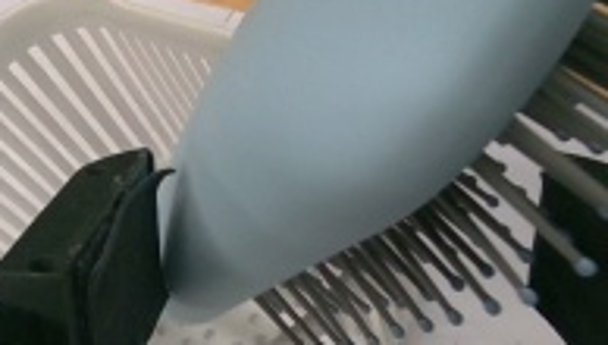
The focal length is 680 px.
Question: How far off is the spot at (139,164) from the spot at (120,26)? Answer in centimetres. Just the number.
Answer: 11.5

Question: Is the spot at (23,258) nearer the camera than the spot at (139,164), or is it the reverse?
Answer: spot at (23,258)

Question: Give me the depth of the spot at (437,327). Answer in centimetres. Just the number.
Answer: 21.7

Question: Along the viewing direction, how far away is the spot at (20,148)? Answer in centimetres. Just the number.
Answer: 21.4

